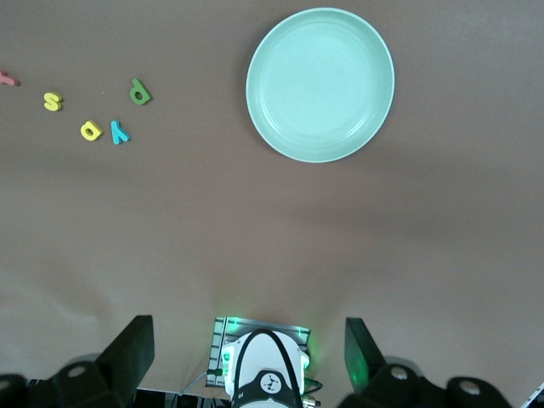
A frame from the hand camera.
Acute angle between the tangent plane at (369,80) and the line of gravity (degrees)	78
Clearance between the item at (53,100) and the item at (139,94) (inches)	4
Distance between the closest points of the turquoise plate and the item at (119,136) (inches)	7
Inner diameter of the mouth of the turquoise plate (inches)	7
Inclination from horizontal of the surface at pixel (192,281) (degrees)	0
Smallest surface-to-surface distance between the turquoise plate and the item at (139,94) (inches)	5
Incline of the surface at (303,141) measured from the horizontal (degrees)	15
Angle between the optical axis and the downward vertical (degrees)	27
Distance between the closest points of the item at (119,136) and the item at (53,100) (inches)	3
